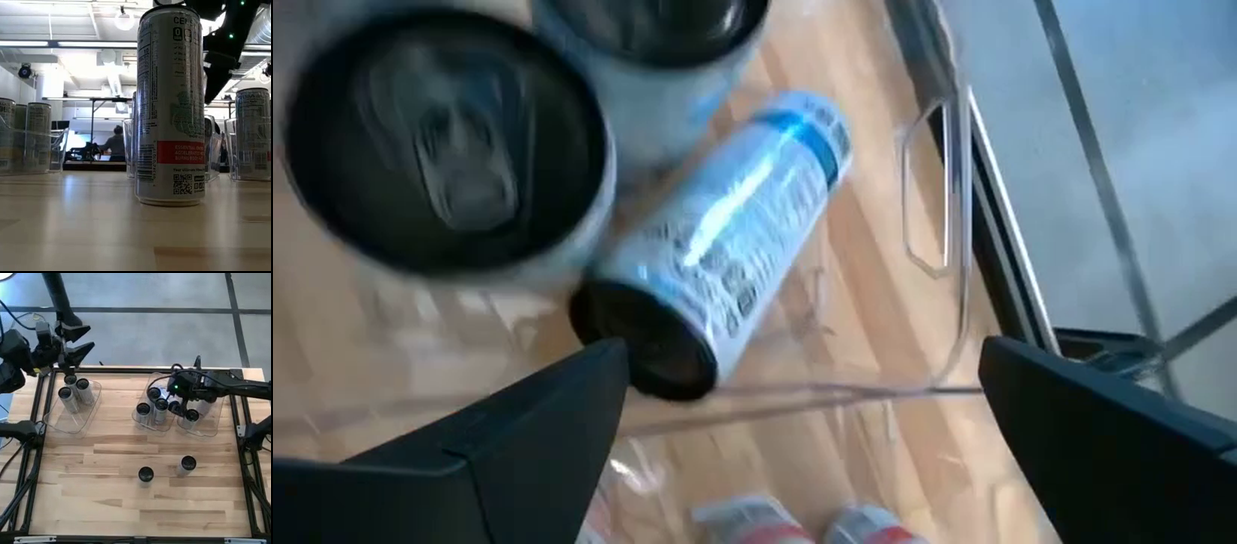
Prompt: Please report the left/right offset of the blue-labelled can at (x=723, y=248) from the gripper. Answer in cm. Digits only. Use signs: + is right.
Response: -2.3

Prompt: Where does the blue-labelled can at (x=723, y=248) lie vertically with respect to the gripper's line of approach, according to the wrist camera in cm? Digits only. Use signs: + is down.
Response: -0.7

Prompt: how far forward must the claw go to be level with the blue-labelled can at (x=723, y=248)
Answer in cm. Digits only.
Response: 5.6

